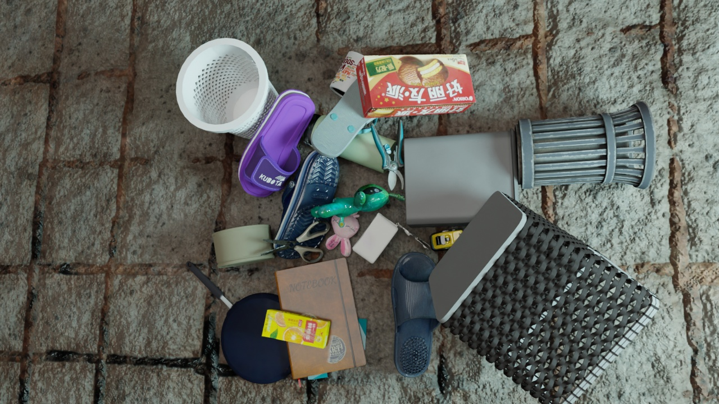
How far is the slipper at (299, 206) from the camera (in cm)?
113.3
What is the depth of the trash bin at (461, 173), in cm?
106.6
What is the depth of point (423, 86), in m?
1.049
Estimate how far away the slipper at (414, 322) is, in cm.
102.5
